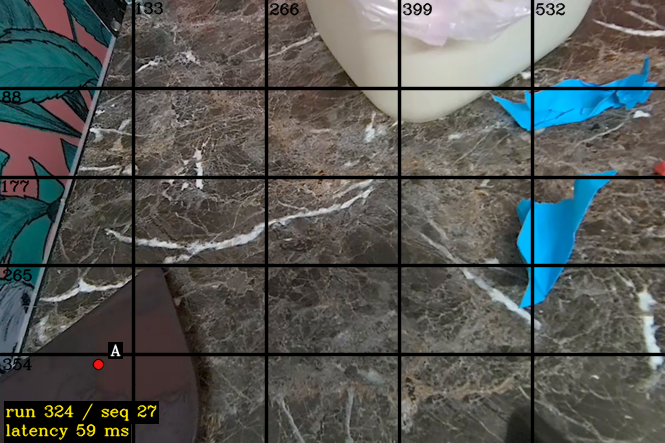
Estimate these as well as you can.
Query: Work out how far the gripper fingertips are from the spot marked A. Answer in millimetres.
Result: 250
